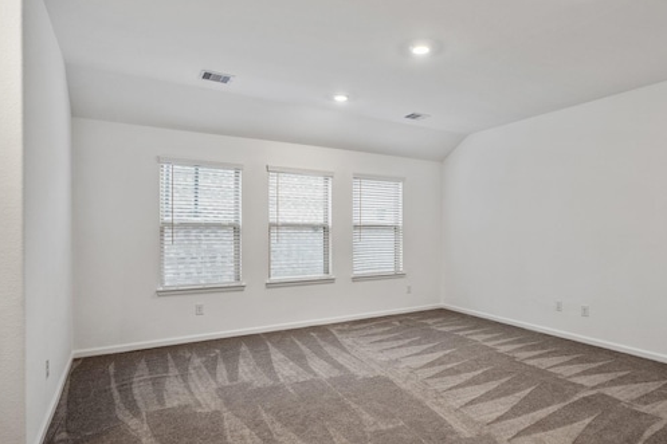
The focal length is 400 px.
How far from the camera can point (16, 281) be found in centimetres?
218

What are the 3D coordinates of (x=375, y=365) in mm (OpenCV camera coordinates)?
(403, 1354, 3718)

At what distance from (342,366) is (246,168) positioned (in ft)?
8.55

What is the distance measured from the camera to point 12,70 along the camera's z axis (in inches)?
85.3

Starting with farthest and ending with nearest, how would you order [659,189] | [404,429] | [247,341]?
[247,341] → [659,189] → [404,429]

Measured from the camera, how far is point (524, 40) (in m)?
2.89

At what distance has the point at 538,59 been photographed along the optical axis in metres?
3.19

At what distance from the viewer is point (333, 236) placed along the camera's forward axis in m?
5.45

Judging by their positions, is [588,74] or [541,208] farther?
[541,208]

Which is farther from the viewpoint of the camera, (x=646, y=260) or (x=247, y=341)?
(x=247, y=341)

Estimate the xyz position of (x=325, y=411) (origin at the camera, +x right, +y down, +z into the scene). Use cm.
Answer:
(-5, 135, 283)

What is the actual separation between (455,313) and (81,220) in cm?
482

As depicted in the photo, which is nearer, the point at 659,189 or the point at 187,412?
the point at 187,412

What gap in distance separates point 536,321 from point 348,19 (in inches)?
160

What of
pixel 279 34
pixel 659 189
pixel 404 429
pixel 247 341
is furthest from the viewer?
pixel 247 341

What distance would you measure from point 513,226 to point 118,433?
460 cm

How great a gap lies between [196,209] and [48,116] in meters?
1.93

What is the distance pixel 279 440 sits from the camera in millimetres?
2467

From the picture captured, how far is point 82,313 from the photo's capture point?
4.24m

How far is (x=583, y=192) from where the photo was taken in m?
4.23

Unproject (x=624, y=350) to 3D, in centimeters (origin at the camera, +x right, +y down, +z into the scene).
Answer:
(297, 132, 379)

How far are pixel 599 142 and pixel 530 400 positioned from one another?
288cm

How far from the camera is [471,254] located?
5687 millimetres
